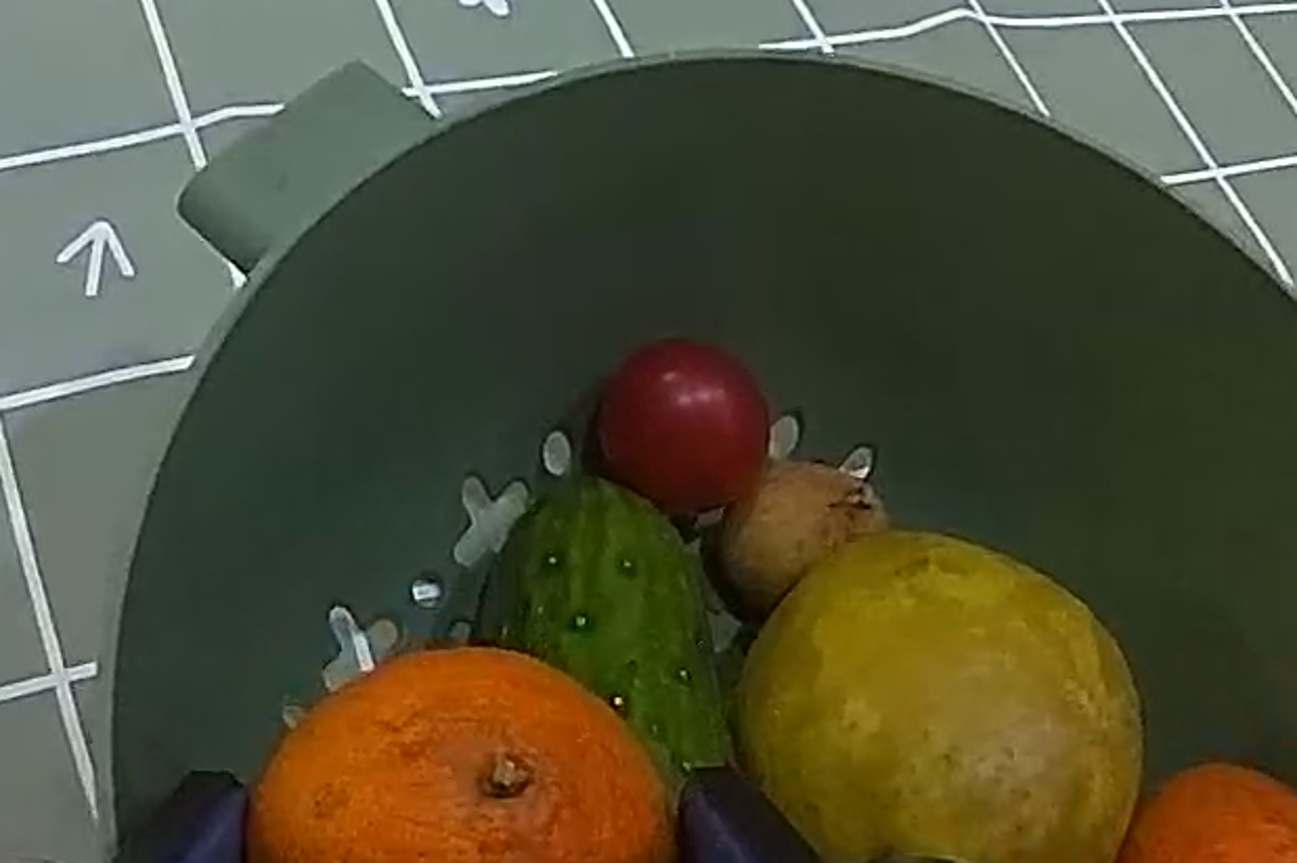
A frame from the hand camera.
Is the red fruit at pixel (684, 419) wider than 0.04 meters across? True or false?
false
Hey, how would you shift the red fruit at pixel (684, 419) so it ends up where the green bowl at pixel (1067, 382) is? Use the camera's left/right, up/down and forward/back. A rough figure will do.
0.06 meters right, 0.01 meters up, 0.00 meters forward
